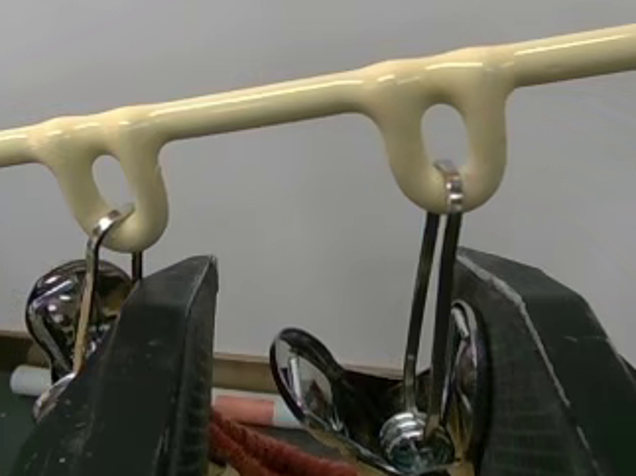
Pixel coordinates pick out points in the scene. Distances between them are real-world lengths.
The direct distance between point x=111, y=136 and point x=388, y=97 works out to 3.6 cm.
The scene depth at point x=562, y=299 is 8.4 cm.
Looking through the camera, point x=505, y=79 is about 8.5 cm away.
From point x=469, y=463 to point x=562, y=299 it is 3.3 cm.
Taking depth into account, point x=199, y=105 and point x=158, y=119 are 0.6 cm apart.
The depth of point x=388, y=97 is 8.8 cm.
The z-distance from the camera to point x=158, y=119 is 9.5 cm.
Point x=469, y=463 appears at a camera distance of 10.6 cm.
